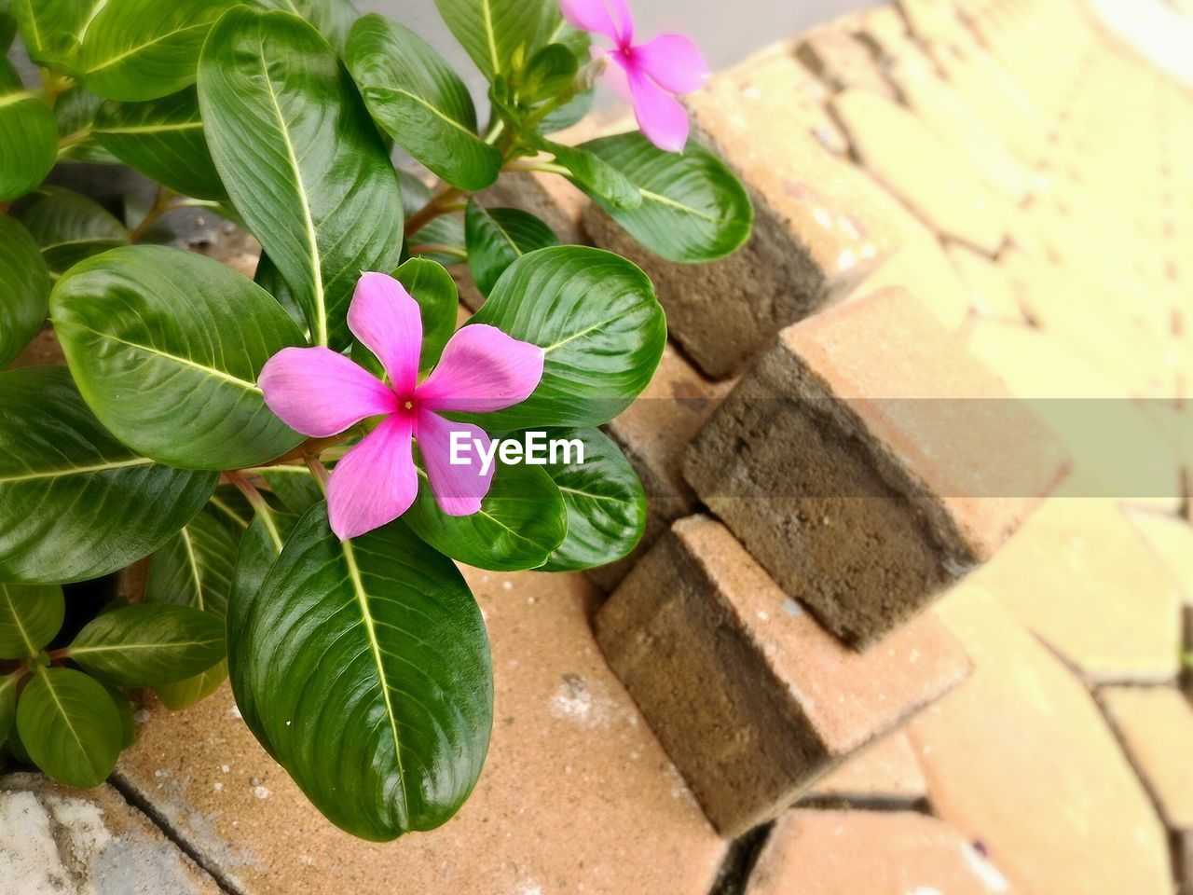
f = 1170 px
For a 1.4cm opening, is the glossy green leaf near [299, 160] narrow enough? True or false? False
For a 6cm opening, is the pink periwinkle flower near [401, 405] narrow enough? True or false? True
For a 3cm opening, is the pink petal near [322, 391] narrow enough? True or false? True
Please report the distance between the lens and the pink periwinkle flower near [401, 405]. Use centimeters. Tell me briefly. It's about 18.5cm away.
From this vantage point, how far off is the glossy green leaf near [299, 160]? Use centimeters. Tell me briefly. That's 20.9cm.
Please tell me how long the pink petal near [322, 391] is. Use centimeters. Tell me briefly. It's about 2.1cm long.
